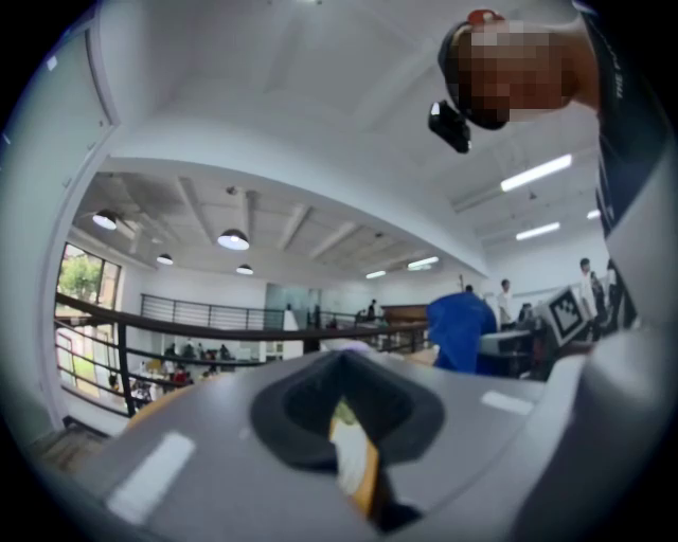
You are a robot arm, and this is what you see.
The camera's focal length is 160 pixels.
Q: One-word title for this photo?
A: Workspace
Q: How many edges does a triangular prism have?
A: Nine edges
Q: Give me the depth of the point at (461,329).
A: 0.179 m
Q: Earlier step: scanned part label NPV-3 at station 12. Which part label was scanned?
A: NPV-3
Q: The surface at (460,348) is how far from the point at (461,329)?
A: 0.026 m
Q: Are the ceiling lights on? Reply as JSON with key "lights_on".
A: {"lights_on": true}
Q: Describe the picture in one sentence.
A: A fisheye view past a dark gripper shows a bright indoor space with railings, hanging lamps, a blue draped item and several people.
